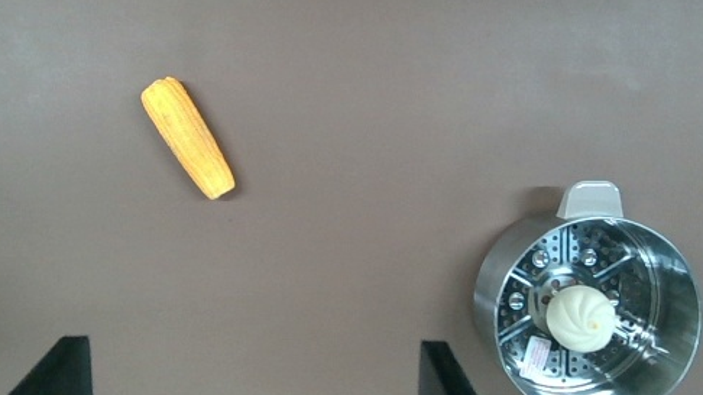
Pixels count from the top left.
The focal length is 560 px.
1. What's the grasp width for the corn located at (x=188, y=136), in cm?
Looks like 5 centimeters.
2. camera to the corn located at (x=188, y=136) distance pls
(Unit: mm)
Depth: 652 millimeters.
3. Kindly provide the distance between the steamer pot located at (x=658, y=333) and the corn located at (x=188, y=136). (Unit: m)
Around 0.61 meters.
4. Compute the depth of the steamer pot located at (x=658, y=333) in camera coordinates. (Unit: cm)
It's roughly 67 centimeters from the lens.
